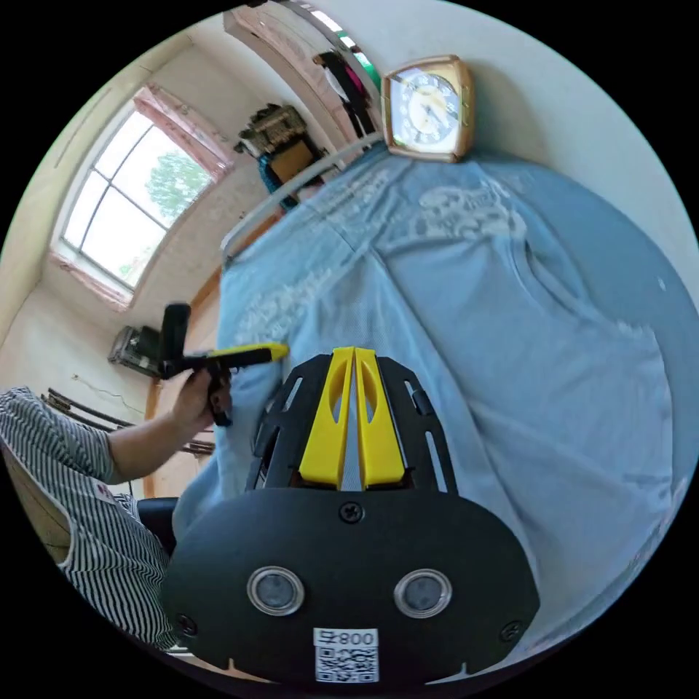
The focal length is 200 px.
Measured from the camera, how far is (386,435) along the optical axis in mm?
71

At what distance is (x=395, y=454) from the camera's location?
0.065 meters

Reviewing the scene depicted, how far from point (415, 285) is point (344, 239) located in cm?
28.5

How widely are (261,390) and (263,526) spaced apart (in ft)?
1.358

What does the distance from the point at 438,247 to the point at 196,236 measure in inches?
141.67

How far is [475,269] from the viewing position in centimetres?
28.5

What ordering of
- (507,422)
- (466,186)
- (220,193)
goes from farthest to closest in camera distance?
(220,193), (466,186), (507,422)

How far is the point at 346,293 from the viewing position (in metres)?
0.397

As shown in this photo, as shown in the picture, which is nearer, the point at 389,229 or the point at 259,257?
the point at 389,229

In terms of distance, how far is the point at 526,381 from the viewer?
0.202 meters

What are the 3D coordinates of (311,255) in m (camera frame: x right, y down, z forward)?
(-0.118, -0.286, 0.541)

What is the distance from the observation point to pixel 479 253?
11.34 inches

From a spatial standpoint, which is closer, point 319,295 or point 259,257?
point 319,295

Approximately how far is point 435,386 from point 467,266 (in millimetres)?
212

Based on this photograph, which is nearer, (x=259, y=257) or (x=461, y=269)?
(x=461, y=269)

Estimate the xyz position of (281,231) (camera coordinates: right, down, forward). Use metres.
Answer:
(-0.301, -0.529, 0.746)

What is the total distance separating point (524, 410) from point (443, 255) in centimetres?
28.5

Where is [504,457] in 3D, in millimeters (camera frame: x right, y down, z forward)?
(183, 123, 184)

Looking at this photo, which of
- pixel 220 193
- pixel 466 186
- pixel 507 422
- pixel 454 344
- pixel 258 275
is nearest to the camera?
pixel 507 422

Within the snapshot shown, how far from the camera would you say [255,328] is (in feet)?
1.706

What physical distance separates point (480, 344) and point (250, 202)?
11.350 ft

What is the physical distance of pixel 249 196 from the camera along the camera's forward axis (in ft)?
7.256

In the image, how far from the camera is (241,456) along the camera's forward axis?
0.364 metres
